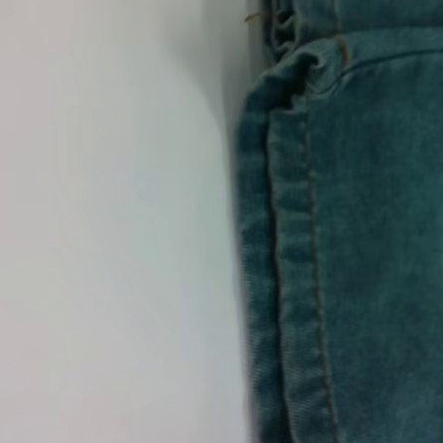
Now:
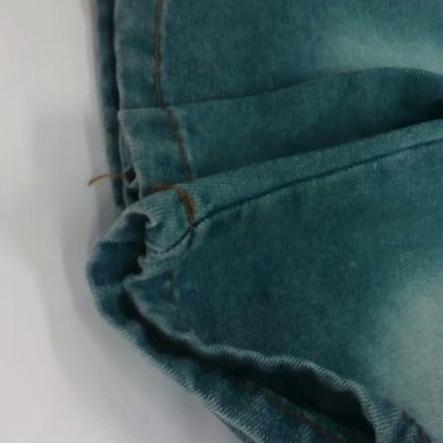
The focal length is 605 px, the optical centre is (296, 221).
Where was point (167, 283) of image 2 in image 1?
[302, 124]
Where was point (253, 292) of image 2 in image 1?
[365, 148]
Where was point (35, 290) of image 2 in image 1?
[198, 102]
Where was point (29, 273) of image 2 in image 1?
[194, 86]
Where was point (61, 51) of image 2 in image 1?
out of view
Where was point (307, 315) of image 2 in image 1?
[406, 179]
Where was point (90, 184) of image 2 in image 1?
[245, 21]
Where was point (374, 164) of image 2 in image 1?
out of view
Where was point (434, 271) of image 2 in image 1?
out of view
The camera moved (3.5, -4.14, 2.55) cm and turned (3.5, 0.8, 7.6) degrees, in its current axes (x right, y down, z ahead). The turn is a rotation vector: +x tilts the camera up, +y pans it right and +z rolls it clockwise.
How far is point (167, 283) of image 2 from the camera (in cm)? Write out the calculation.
Match in image 1: (302, 124)
Lens distortion: small
Corrected for the turn = (302, 124) rotated by (-3.5, -0.8, -7.6) degrees = (283, 162)
Shift in y = 162 - 283 = -121 px
Pixels from centre = 162 - 221 = -59 px
Depth = (focal length * move down - pixels from centre * move ahead) / shift = (605 * (-4.14) - (-59) * 2.55) / (-121) = (-2504.7 - (-150.45)) / (-121) = -2354.25 / (-121) = 19.5 cm
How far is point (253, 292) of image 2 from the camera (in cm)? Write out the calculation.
Match in image 1: (365, 148)
Lens distortion: small
Corrected for the turn = (365, 148) rotated by (-3.5, -0.8, -7.6) degrees = (348, 177)
Shift in y = 177 - 292 = -115 px
Pixels from centre = 177 - 221 = -44 px
Depth = (focal length * move down - pixels from centre * move ahead) / shift = (605 * (-4.14) - (-44) * 2.55) / (-115) = (-2504.7 - (-112.2)) / (-115) = -2392.5 / (-115) = 20.8 cm
